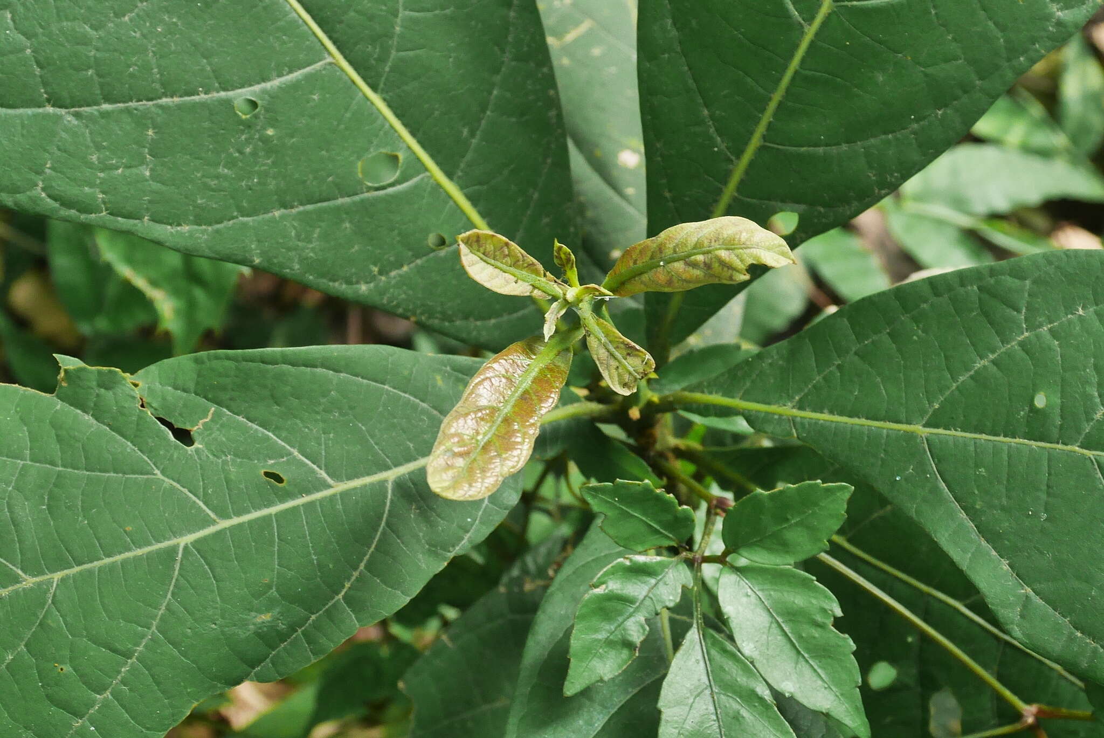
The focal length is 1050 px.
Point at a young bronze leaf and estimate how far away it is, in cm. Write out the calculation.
Pixel: (697, 256)
Edge pixels: (606, 276), (783, 241)
Span in pixels = √((783 - 606)² + (276 - 241)²) = 180 px
True span ≈ 4.3 cm
Distance from the camera = focal length × true span / span in pixels = 1050 × 4.3 / 180 = 25.1 cm
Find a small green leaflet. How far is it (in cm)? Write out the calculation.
Pixel: (621, 615)
Edge pixels: (563, 691), (666, 558)
Span in pixels = √((666 - 563)² + (691 - 558)²) = 168 px
True span ≈ 4.3 cm
Distance from the camera = focal length × true span / span in pixels = 1050 × 4.3 / 168 = 26.9 cm
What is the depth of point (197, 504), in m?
0.281
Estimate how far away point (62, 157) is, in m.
0.284
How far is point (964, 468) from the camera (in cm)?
28.2
